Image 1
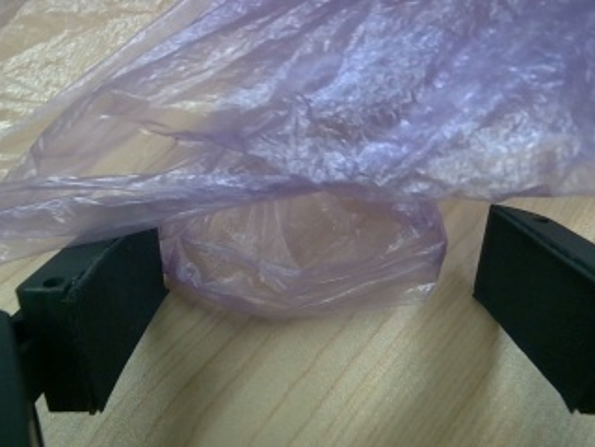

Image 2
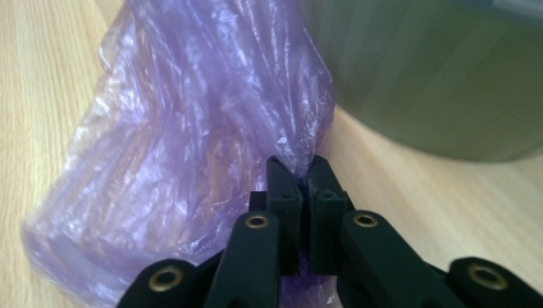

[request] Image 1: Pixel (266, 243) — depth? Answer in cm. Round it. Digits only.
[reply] 9
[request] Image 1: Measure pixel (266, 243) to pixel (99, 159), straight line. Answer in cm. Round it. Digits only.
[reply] 5
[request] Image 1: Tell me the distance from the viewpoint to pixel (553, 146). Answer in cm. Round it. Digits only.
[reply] 10
